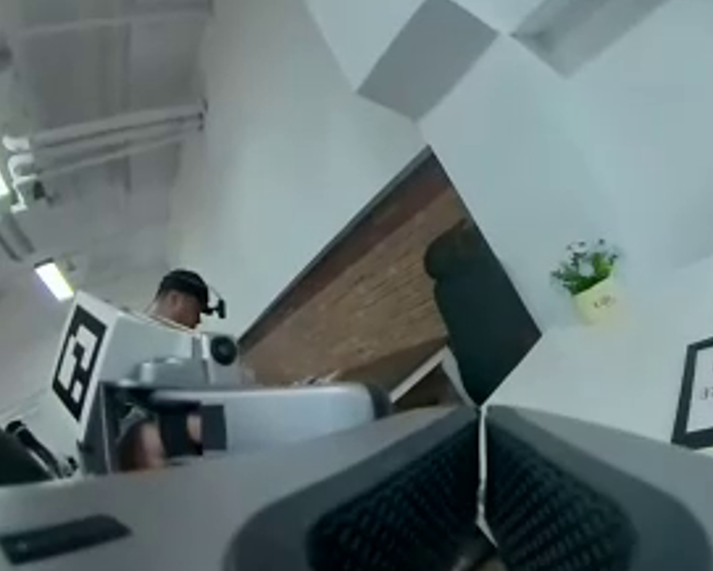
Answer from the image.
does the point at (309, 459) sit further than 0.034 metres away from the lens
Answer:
yes
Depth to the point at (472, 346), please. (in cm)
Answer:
about 142.2 centimetres
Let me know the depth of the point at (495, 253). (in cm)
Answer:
about 114.1 centimetres
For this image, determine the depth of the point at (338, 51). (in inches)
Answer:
about 43.6 inches
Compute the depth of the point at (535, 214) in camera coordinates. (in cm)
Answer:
about 96.7 centimetres
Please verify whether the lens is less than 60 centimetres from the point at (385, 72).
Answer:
no
